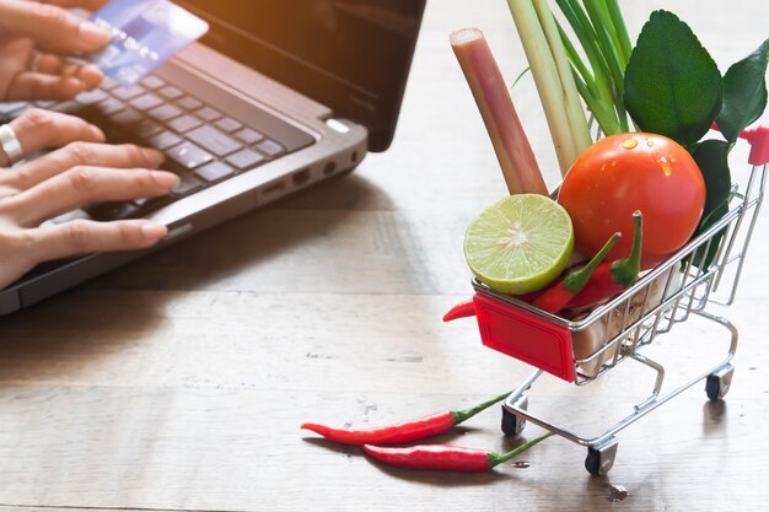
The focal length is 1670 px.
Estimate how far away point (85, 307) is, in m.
0.842
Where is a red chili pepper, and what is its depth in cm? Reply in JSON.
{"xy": [403, 429], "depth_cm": 74.7}
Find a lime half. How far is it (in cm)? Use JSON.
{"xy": [520, 243], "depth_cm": 66.9}
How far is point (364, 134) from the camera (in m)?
0.939
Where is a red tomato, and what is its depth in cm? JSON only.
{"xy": [632, 190], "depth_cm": 66.9}
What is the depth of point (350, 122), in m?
0.953
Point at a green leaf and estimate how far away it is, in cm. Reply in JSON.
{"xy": [672, 81], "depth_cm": 69.6}
